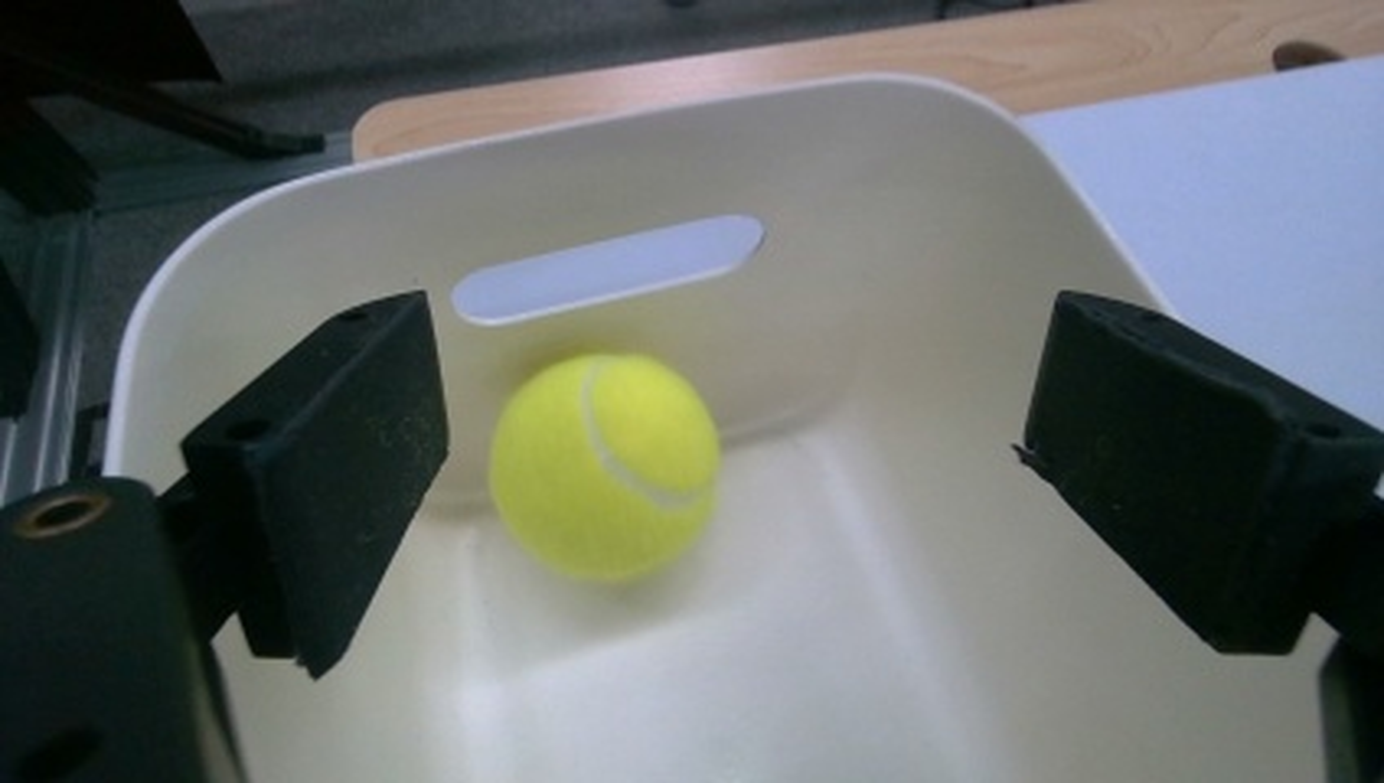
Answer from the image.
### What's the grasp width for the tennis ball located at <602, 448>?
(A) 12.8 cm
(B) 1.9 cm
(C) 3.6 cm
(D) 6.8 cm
(D) 6.8 cm

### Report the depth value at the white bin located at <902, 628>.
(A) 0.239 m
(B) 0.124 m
(A) 0.239 m

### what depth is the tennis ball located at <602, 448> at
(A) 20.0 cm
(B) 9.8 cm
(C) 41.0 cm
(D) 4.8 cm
(A) 20.0 cm

